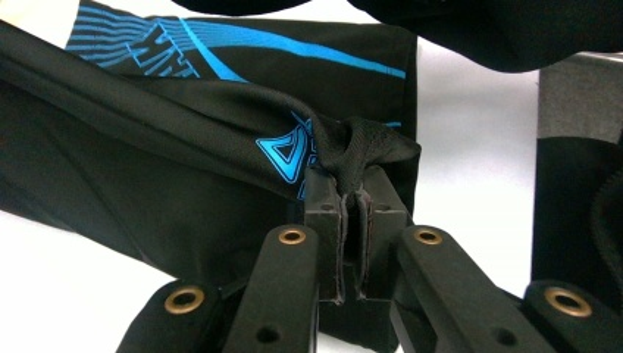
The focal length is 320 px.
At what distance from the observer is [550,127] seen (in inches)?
36.68

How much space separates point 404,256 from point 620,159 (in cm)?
30.9

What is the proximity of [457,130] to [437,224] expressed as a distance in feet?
0.25

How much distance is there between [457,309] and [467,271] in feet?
0.04

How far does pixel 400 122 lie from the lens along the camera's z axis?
235 mm

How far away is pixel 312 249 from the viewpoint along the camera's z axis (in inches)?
2.74

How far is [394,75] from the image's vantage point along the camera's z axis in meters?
0.25

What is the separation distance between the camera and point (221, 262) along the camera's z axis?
19.9cm

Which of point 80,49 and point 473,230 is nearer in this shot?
point 473,230

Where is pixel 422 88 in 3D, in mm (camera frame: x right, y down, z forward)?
(88, -70, 253)

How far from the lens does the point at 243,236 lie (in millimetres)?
202

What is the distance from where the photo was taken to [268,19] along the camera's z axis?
0.962 ft

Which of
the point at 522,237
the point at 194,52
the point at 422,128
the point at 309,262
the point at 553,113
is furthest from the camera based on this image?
the point at 553,113

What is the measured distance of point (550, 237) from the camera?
0.24 m

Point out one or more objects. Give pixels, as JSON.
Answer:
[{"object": "black cloth", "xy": [182, 147]}]

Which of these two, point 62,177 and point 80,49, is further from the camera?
point 80,49

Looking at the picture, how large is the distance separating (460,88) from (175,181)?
223mm

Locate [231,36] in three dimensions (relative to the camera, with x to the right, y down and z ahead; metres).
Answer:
(-0.073, -0.128, 0.290)
